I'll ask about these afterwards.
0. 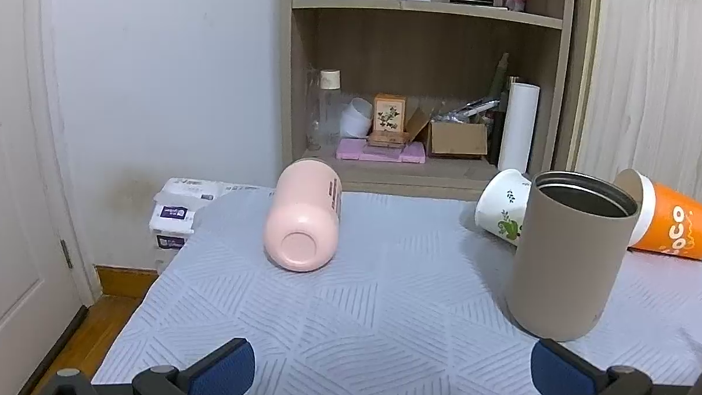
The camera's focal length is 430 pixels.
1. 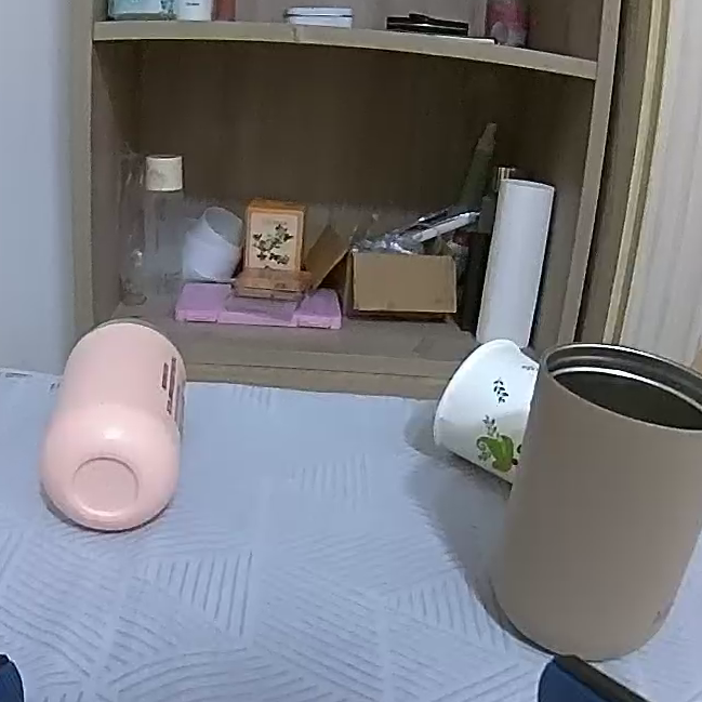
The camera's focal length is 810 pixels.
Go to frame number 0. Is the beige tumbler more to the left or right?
right

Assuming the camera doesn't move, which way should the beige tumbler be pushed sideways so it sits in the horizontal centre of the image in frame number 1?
left

